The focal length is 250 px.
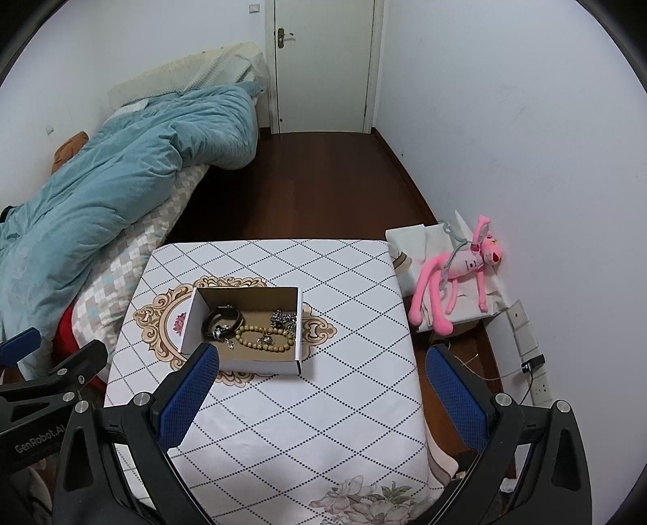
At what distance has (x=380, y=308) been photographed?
0.449 meters

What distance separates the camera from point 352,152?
1.822 meters

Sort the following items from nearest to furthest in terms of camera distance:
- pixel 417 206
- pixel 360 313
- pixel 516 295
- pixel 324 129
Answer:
1. pixel 360 313
2. pixel 516 295
3. pixel 417 206
4. pixel 324 129

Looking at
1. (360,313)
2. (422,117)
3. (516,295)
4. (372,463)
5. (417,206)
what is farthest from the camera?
(417,206)

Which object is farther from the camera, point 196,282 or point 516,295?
point 516,295

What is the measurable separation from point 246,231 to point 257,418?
3.439 feet

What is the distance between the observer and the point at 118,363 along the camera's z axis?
346mm

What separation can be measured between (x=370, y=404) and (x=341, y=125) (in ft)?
7.650

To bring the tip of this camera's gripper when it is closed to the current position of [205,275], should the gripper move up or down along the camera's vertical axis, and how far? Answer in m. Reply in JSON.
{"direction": "up", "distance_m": 0.034}

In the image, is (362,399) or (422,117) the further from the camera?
(422,117)

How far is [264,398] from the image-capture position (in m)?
0.344

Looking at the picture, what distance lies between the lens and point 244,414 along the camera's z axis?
325 millimetres

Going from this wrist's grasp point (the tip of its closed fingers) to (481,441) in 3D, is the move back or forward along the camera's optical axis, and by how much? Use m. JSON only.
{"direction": "back", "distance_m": 0.074}

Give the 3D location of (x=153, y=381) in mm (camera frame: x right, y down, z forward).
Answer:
(-298, 190, 338)

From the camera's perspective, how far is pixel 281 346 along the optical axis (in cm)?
39.2

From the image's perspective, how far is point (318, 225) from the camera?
126.3 cm

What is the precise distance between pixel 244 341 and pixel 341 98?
7.262 feet

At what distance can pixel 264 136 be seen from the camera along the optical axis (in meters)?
2.024

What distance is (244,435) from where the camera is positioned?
305mm

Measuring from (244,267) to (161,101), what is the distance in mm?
2068

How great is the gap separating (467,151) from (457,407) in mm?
1064

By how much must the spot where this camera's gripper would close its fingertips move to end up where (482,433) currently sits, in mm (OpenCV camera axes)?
(51, 15, -73)

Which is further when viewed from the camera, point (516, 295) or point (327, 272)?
point (516, 295)

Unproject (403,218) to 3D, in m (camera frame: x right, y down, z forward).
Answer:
(0.460, -0.317, 1.330)

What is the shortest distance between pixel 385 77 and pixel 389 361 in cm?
210.0

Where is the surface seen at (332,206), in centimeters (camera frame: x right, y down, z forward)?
(6.1, -38.1, 136.2)

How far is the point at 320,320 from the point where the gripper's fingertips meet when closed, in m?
0.306
